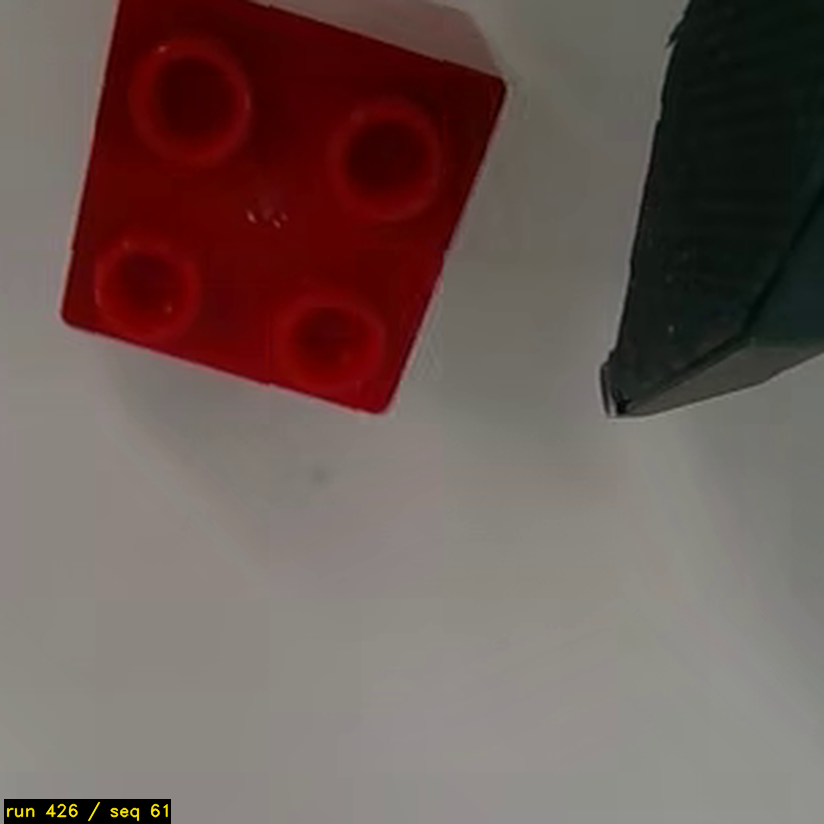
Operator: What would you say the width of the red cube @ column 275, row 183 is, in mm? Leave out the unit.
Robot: 34
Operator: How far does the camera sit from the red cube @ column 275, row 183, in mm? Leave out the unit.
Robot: 97
